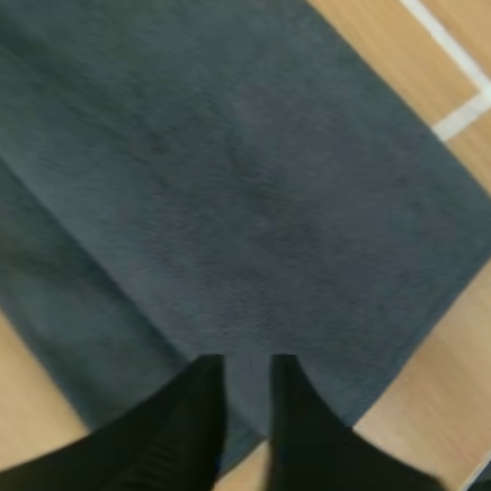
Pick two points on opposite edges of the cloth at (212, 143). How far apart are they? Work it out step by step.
Actual size ≈ 21.8 cm
Edges: (12, 322), (335, 34)
Size in the image = √((335 - 12)² + (322 - 34)²) = 433 px
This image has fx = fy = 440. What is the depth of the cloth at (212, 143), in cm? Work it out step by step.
Distance from the camera = focal length × actual size / size in the image = 440 × 21.8 / 433 = 22.2 cm
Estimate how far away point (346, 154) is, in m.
0.230
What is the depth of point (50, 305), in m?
0.184
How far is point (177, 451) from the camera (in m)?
0.079
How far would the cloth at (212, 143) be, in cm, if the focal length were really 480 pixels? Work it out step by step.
Distance from the camera = focal length × actual size / size in the image = 480 × 21.8 / 433 = 24.2 cm
